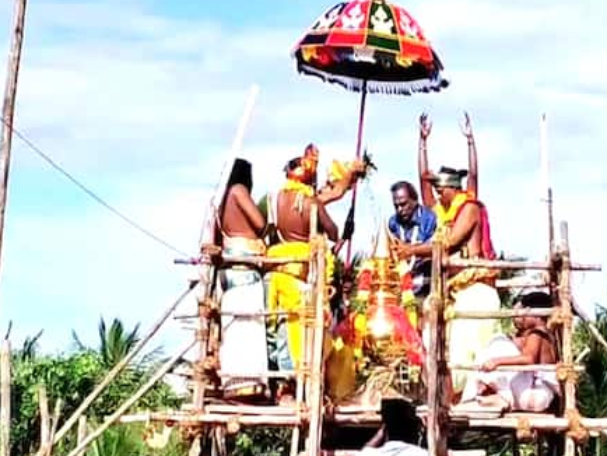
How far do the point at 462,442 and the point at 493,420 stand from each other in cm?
480

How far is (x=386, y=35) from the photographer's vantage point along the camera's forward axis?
469 inches

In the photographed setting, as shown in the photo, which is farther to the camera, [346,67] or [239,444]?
[239,444]

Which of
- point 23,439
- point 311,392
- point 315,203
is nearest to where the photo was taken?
point 311,392

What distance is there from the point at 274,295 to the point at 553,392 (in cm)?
203

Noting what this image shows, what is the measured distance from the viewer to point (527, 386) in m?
10.5

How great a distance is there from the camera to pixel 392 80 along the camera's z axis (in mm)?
12743

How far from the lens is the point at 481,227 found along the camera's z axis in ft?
37.2

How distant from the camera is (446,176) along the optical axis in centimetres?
1175

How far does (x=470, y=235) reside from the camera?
11210mm

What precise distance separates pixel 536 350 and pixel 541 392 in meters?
0.32

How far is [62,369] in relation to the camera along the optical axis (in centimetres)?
2233

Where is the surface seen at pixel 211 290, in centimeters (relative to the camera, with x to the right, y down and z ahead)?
(-62, 42, 1063)

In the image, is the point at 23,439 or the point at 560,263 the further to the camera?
the point at 23,439

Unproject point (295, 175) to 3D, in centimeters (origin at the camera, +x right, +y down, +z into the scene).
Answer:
(-5, -37, 1109)

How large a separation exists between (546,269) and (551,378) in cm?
74

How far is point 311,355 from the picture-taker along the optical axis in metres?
9.61

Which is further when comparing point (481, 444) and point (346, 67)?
point (481, 444)

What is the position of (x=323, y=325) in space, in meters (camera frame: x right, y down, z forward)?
(0.12, 0.59, 9.54)

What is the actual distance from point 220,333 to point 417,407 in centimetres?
149

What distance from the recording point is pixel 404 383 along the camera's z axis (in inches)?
420

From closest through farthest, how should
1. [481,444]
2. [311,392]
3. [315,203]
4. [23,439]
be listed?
1. [311,392]
2. [315,203]
3. [481,444]
4. [23,439]

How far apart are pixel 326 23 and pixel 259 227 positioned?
208 cm
